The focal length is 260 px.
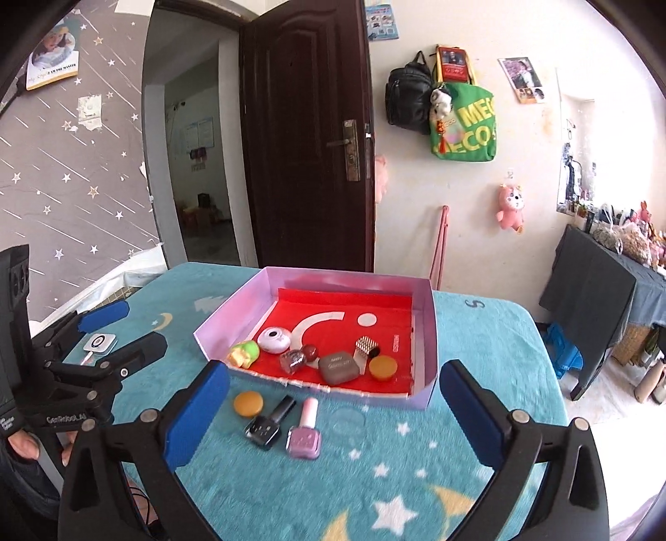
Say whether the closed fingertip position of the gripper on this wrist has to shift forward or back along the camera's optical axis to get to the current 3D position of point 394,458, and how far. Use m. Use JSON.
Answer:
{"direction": "forward", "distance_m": 0.089}

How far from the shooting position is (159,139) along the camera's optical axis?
162.9 cm

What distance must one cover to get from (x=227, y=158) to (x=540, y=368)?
5.848ft

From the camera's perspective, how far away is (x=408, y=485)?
18.9 cm

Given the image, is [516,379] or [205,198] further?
[205,198]

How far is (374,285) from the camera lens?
1.449 ft

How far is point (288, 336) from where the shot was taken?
0.373 metres

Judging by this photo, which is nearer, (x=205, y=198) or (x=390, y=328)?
(x=390, y=328)

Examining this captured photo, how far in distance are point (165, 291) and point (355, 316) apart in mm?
495

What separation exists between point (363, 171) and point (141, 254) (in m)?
0.880

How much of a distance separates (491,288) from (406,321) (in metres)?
1.186

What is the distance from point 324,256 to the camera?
1264 mm

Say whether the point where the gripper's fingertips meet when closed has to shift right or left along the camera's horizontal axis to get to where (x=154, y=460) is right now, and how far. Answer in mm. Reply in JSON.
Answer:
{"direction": "left", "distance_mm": 49}

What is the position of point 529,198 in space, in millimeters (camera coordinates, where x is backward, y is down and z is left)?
(-980, -469, -1020)

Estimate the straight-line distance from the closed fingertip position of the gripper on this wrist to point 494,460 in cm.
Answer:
9.2

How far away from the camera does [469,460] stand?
19.7 cm

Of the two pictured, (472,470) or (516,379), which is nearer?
(472,470)

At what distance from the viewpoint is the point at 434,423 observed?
24.9 centimetres

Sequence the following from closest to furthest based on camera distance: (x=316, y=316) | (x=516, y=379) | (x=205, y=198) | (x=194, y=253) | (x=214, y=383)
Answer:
(x=214, y=383) → (x=516, y=379) → (x=316, y=316) → (x=194, y=253) → (x=205, y=198)

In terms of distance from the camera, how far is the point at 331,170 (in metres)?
1.007

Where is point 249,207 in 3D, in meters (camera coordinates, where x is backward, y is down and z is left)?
(-1.443, -0.497, 0.510)

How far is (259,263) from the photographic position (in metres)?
1.638

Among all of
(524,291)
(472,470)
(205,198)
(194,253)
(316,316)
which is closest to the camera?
(472,470)

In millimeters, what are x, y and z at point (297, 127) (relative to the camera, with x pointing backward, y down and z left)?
(-991, -735, 163)

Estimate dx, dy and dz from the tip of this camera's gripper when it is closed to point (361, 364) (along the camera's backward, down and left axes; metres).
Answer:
(-0.213, 0.069, -0.037)

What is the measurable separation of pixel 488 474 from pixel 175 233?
2667 millimetres

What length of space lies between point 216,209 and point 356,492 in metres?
4.592
